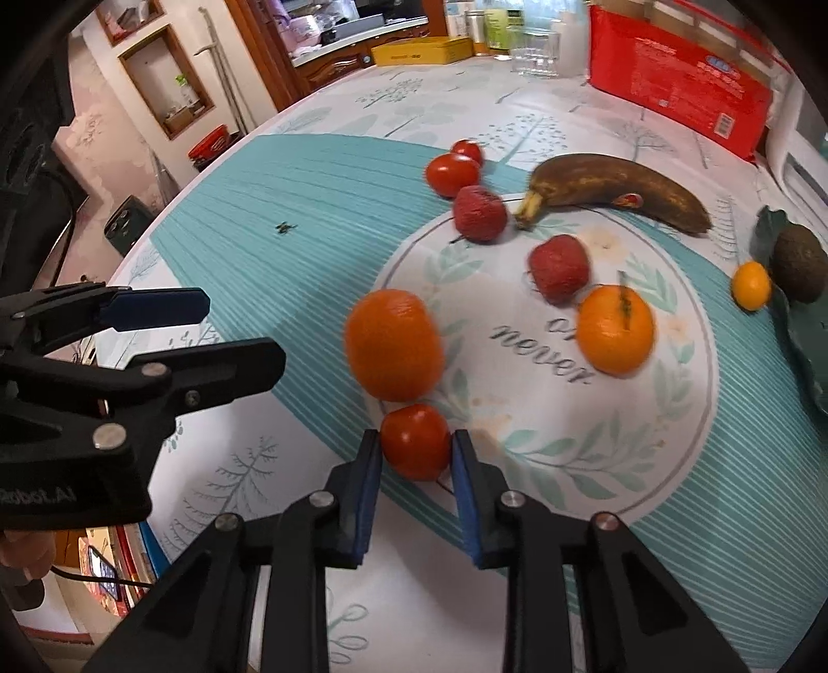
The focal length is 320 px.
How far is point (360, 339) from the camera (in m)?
0.12
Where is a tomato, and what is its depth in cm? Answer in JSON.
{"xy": [415, 440], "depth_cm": 10.7}
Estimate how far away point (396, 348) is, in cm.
11.3
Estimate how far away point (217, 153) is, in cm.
91.1
